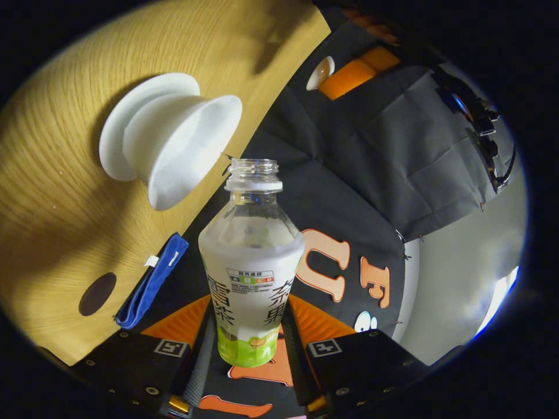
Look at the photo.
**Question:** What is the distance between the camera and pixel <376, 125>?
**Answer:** around 889 mm

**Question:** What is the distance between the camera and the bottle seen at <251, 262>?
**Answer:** around 76 mm

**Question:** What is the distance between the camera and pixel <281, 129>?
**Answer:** around 819 mm

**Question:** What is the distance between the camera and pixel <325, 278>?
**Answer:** around 684 mm

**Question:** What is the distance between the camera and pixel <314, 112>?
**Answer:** around 852 mm

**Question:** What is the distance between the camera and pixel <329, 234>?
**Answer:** around 784 mm

